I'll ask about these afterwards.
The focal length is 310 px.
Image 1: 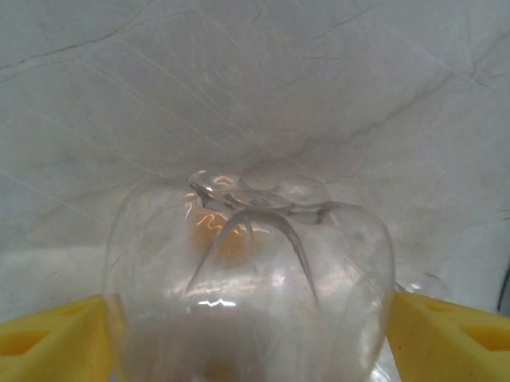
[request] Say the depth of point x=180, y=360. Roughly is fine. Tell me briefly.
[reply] The depth of point x=180, y=360 is 89 millimetres.
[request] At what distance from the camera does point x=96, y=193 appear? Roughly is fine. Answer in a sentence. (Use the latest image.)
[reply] Seen from the camera, point x=96, y=193 lies at a depth of 105 millimetres.
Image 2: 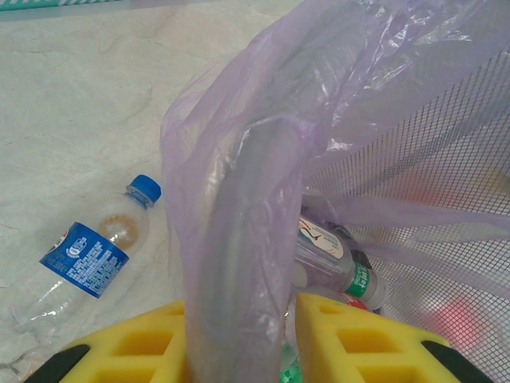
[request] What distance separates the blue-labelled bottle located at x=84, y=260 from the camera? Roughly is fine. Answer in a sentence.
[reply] In camera coordinates, the blue-labelled bottle located at x=84, y=260 has a depth of 247 millimetres.
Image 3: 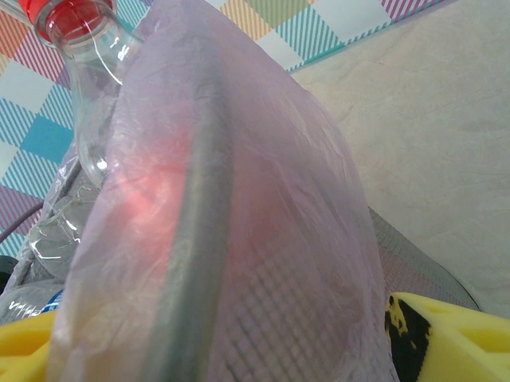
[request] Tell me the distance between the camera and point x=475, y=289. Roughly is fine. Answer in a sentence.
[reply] From the viewpoint of this photo, point x=475, y=289 is 250 millimetres away.
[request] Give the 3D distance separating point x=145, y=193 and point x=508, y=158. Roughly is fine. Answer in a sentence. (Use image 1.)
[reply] Point x=508, y=158 lies at a distance from point x=145, y=193 of about 150 millimetres.
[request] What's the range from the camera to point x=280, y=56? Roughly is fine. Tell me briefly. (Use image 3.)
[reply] The camera sees point x=280, y=56 at a depth of 613 millimetres.
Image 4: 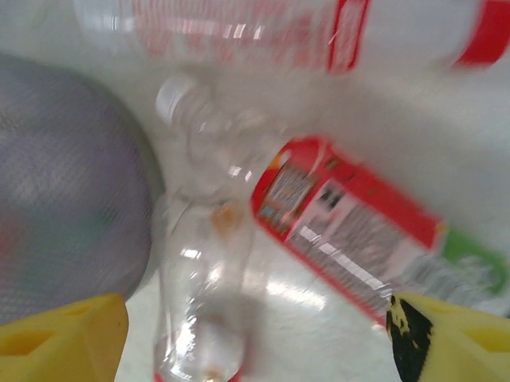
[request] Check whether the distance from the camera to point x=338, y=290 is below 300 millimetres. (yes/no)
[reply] Yes
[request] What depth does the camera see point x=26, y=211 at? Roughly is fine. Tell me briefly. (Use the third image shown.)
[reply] Looking through the camera, point x=26, y=211 is about 683 millimetres away.
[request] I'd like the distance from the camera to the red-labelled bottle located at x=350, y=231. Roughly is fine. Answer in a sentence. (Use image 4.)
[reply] The estimated depth of the red-labelled bottle located at x=350, y=231 from the camera is 137 millimetres.
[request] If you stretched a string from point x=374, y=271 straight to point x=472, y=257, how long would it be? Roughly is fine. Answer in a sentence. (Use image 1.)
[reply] Point x=472, y=257 lies at a distance from point x=374, y=271 of about 58 millimetres.
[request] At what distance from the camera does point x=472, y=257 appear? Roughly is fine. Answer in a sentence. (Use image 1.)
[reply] Relative to the camera, point x=472, y=257 sits at a depth of 146 millimetres.
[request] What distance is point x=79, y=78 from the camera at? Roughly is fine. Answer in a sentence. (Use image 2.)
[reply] From where the picture was taken, point x=79, y=78 is about 349 millimetres away.
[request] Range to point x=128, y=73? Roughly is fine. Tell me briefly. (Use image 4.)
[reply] In camera coordinates, point x=128, y=73 has a depth of 225 millimetres.
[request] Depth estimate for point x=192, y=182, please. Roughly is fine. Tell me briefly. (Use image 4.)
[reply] The z-distance from the camera to point x=192, y=182 is 227 millimetres.
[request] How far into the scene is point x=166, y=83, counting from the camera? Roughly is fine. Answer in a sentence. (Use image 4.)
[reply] From the look of it, point x=166, y=83 is 216 millimetres from the camera.
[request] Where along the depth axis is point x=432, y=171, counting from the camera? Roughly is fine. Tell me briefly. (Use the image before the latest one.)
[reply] Point x=432, y=171 appears at a camera distance of 315 millimetres.
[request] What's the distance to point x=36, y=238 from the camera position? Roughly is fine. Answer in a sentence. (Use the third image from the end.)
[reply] The estimated depth of point x=36, y=238 from the camera is 291 millimetres.
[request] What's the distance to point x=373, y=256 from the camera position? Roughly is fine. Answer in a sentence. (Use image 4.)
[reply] Seen from the camera, point x=373, y=256 lies at a depth of 134 millimetres.
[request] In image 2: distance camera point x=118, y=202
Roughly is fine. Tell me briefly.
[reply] The range from the camera to point x=118, y=202 is 322 millimetres.
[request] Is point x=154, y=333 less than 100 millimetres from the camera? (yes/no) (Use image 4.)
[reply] No
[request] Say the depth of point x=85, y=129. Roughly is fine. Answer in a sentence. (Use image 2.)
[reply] The estimated depth of point x=85, y=129 from the camera is 334 millimetres.
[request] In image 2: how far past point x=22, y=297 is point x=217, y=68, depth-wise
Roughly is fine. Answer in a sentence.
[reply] With point x=22, y=297 set to zero depth, point x=217, y=68 sits at 126 millimetres.
